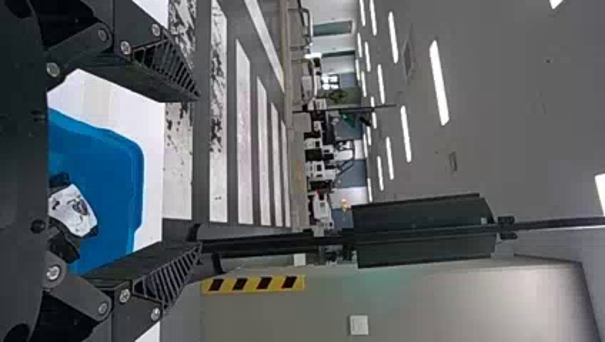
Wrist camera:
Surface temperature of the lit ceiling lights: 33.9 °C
Question: Need depth of the spot at (321,288) from the camera.
Answer: 2.27 m.

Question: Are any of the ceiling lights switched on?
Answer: Yes, several are lit.

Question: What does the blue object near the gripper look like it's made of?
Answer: Plastic, by the look of it.

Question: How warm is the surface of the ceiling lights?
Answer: 33.9 °C

Question: How far is the point at (70,210) from where the picture was taken?
Answer: 0.33 m.

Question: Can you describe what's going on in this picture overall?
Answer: The view is turned sideways and shows a large indoor room, with black gripper fingers reaching in from the left over a white surface that holds a blue object. Beyond them are a floor with pale stripes, a cluttered area with equipment, and a grey ceiling with rows of long lights. A dark panel on a pole and a wall with a yellow and black striped strip are in the lower part of the frame.

Question: At what distance from the camera does the spot at (547,133) appear?
Answer: 2.38 m.

